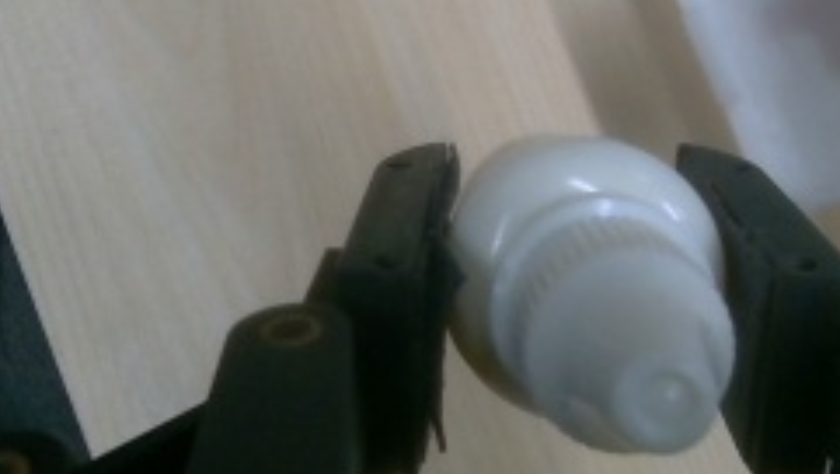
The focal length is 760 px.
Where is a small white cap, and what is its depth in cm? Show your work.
Pixel: (611, 332)
Edge pixels: (496, 334), (733, 334)
Apparent span = 733 - 496 = 237 px
Physical span ≈ 2.3 cm
Distance from the camera = focal length * physical span / apparent span = 760 * 2.3 / 237 = 7.4 cm
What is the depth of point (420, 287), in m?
0.07
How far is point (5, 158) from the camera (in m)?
0.20
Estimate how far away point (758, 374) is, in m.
0.08
